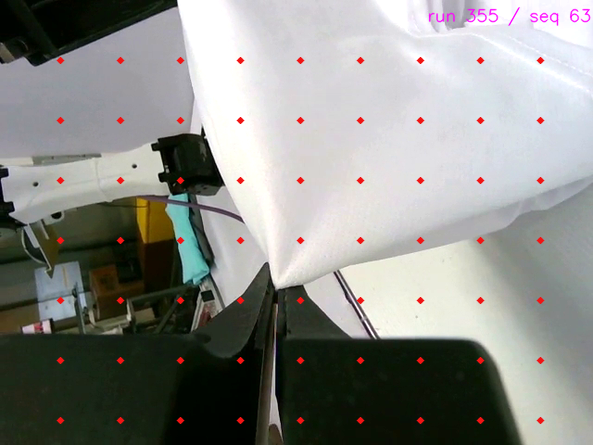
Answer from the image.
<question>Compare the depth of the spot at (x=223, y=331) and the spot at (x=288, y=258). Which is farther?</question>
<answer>It would be the spot at (x=288, y=258).</answer>
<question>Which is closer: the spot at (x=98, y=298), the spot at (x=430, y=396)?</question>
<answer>The spot at (x=430, y=396) sits closer.</answer>
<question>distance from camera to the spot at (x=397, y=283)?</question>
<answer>Its depth is about 36.8 centimetres.</answer>
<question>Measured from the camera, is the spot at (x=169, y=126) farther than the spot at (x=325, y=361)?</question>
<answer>Yes</answer>
